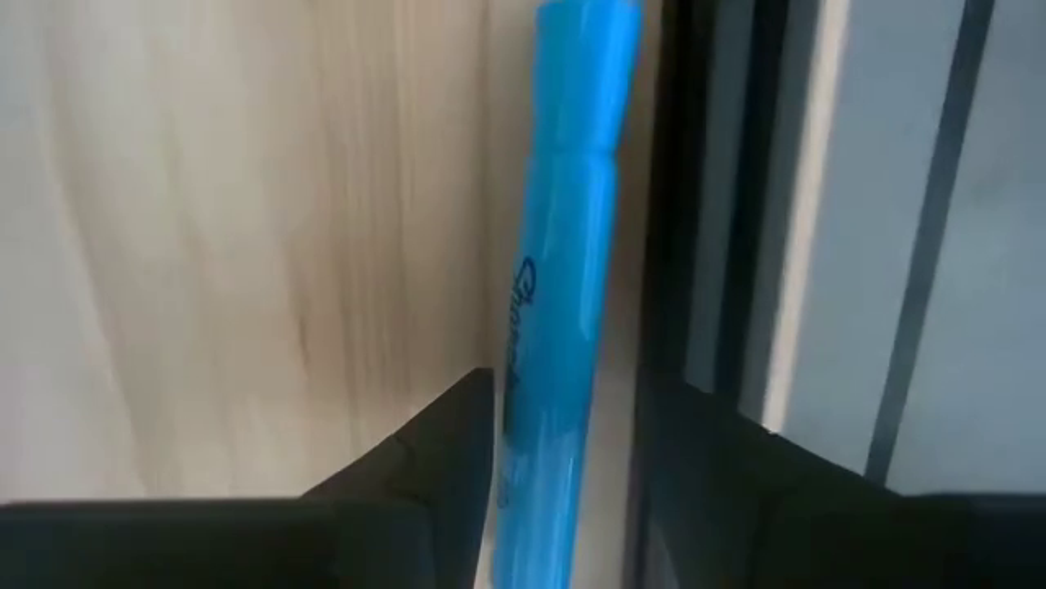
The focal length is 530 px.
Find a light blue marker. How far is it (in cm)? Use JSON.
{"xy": [564, 278], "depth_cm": 8.9}
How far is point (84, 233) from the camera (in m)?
0.09
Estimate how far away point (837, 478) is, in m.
0.06
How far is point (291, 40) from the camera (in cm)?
9.0
